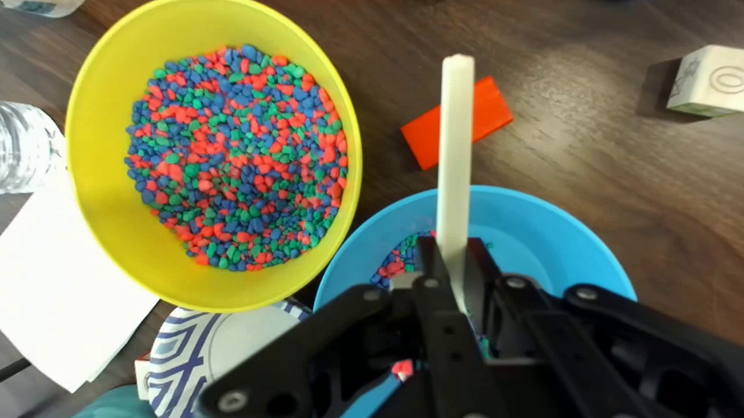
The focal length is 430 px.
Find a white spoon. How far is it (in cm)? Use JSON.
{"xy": [456, 145], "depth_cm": 15.1}
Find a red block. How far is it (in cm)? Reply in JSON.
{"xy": [491, 113], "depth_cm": 24.5}
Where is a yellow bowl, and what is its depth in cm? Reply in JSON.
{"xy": [96, 133], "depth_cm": 25.7}
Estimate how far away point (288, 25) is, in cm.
21.8
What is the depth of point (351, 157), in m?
0.234
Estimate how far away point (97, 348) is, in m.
0.329
